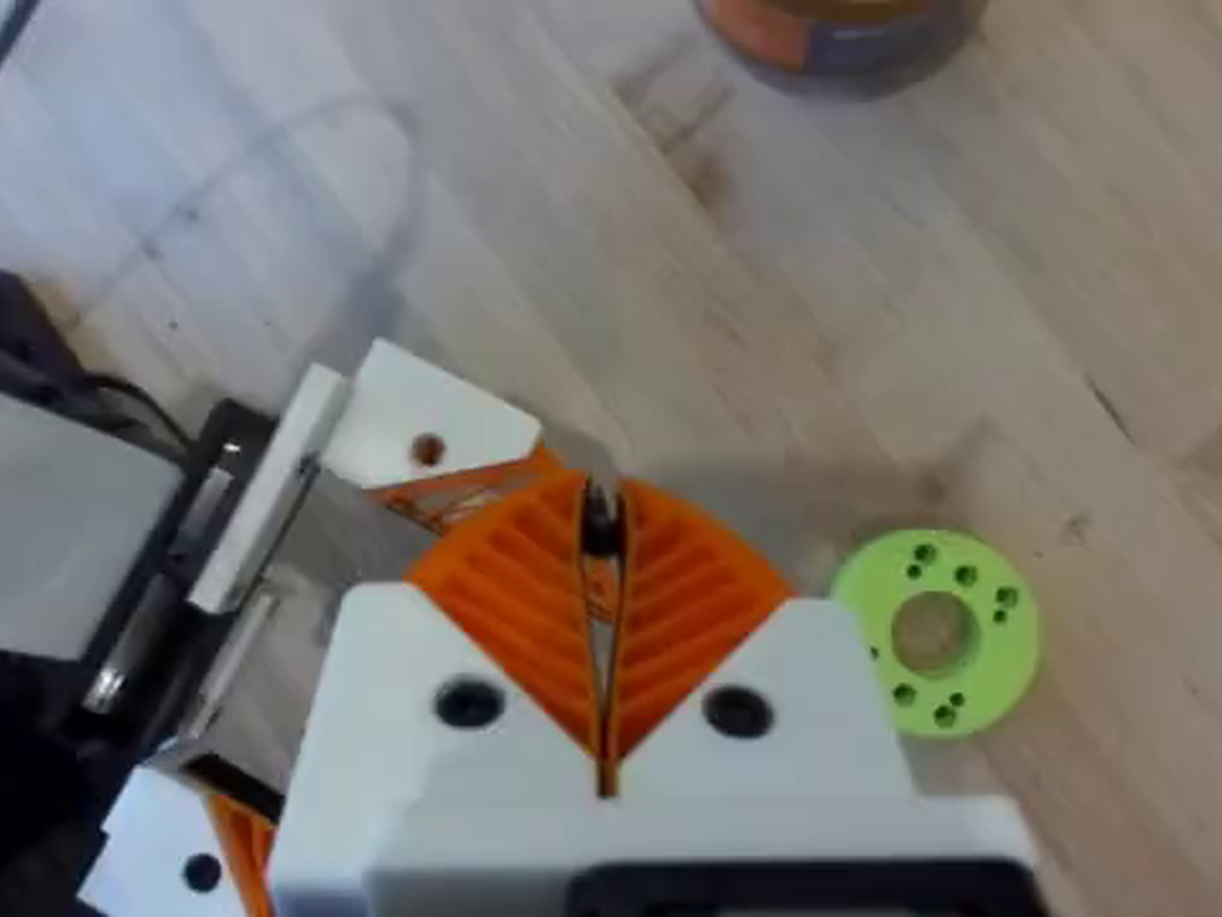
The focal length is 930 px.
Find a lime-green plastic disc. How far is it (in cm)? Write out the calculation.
Position in the image: (948, 701)
Endpoints: (902, 530), (993, 721)
Apparent size = √((993 - 902)² + (721 - 530)²) = 212 px
Physical size ≈ 9.0 cm
Depth = focal length · physical size / apparent size = 930 · 9.0 / 212 = 39.5 cm
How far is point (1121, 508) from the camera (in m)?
0.411
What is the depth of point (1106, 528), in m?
0.412
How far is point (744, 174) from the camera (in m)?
0.427
